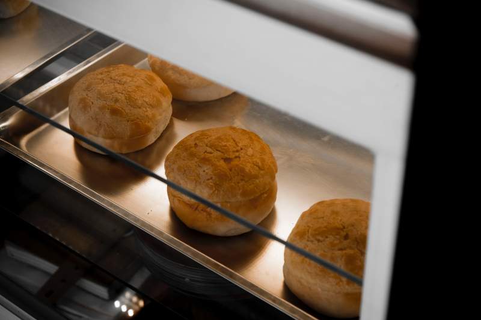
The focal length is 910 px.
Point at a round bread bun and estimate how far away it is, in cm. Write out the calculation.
Position in the image: (334, 247)
Edges: (321, 313), (338, 199)
Size in the image = √((338 − 321)² + (313 − 199)²) = 115 px
Real size ≈ 9.5 cm
Distance from the camera = focal length × real size / size in the image = 910 × 9.5 / 115 = 75.2 cm
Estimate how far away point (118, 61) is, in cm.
92.4
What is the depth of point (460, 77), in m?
0.495
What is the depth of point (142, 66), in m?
0.938
